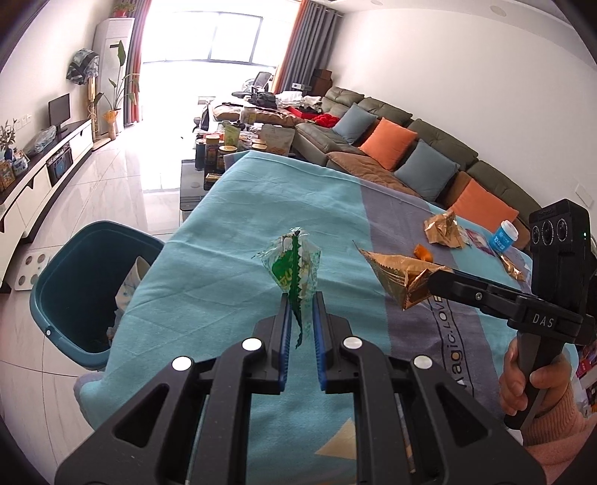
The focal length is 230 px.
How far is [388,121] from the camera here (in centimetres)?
167.7

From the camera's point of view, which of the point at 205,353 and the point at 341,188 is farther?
the point at 341,188

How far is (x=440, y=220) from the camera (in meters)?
0.338

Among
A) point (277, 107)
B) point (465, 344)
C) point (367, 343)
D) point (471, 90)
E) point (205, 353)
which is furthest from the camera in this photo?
point (277, 107)

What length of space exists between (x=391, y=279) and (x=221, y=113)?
2163mm

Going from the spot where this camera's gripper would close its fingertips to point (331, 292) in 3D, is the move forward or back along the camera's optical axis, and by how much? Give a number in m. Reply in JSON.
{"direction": "forward", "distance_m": 0.075}

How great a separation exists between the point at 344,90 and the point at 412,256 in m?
2.829

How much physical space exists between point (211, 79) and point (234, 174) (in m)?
4.598

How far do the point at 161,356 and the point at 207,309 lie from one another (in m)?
0.053

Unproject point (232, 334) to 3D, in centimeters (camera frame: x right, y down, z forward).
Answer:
(-5.0, 6.8, 15.0)

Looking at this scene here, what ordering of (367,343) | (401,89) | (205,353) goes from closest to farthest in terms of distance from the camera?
(367,343), (205,353), (401,89)

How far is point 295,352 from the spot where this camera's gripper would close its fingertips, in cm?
5.3

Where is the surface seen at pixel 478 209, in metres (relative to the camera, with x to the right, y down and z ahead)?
(1.070, -0.182, 1.082)

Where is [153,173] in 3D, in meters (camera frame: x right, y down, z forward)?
(-1.244, -0.554, 1.569)

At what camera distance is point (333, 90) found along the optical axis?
2.511 meters

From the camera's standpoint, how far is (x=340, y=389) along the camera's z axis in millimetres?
65

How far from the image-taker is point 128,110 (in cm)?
210.8

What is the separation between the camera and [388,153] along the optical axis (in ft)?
5.416

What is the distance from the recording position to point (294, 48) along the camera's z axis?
8.241 ft

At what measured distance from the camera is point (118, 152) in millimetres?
1723

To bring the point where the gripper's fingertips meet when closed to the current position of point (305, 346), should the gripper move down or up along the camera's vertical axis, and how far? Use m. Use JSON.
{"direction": "down", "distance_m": 0.045}

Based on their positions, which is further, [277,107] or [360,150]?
[277,107]

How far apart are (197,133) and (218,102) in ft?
5.143

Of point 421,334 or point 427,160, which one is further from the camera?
point 427,160

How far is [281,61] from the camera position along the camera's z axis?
264.0 centimetres

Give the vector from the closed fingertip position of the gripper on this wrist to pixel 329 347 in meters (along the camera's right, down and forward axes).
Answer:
(0.010, 0.004, -0.055)

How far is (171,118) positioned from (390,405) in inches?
151.98
